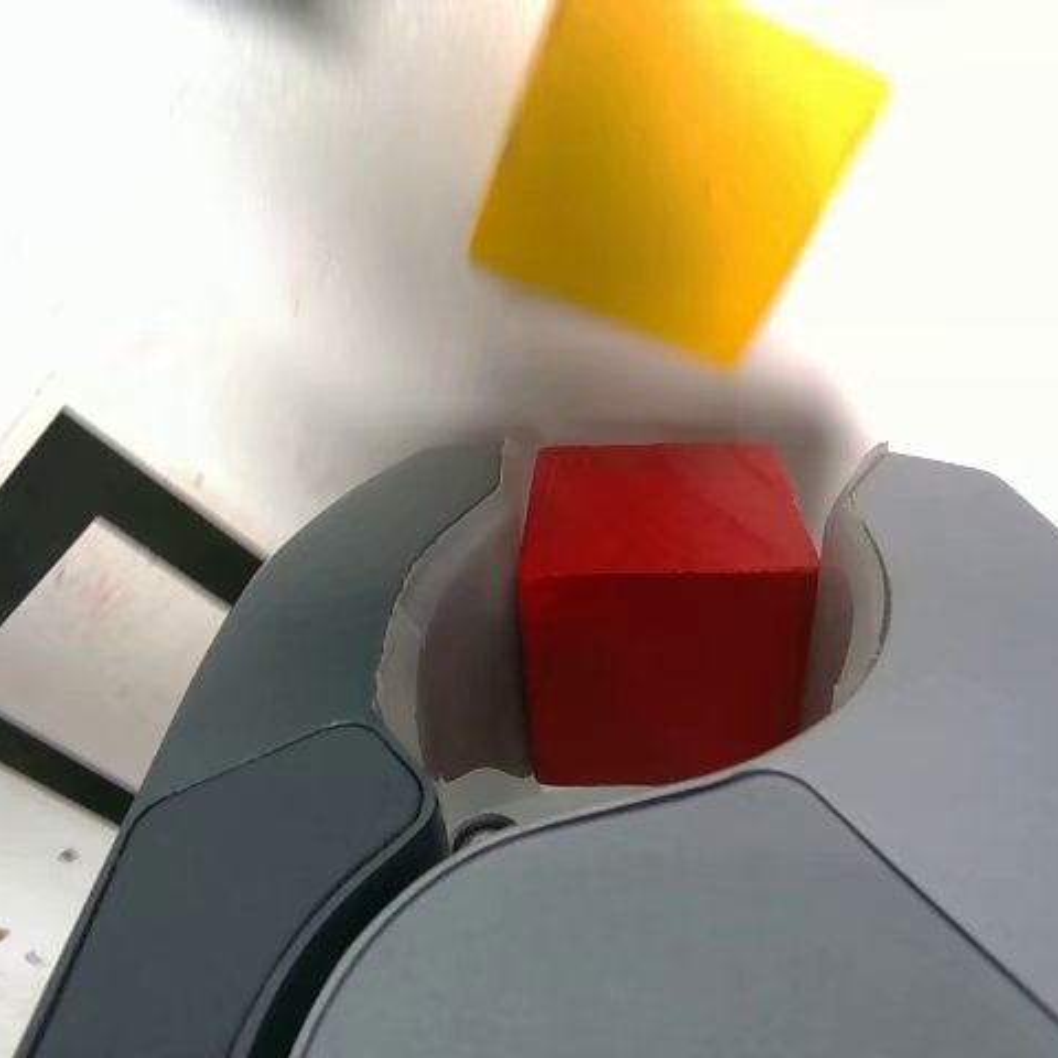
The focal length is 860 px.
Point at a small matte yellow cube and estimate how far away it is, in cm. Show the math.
Pixel: (686, 133)
Edges: (523, 98), (814, 219)
Size in the image = sqrt((814 - 523)^2 + (219 - 98)^2) = 315 px
True size: about 5.2 cm
Depth = focal length * true size / size in the image = 860 * 5.2 / 315 = 14.2 cm
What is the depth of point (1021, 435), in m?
0.165
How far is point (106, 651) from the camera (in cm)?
20.1
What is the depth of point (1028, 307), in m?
0.151
